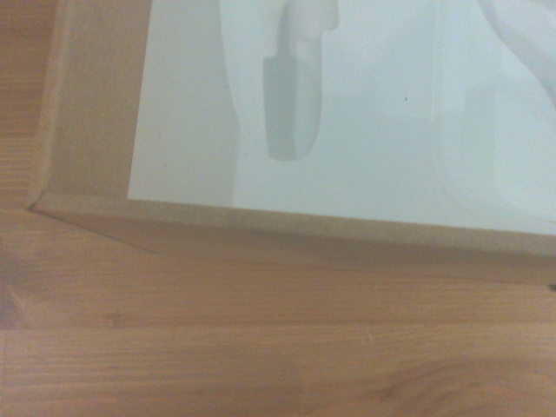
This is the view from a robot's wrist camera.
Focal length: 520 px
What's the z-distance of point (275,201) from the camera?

25.1 centimeters.

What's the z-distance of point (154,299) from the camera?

24.9 centimeters.

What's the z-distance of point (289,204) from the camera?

25.1 centimeters.

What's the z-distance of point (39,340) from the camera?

24.7 centimeters.

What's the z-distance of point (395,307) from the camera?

24.4 centimeters.

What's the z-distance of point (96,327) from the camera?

24.7 centimeters.

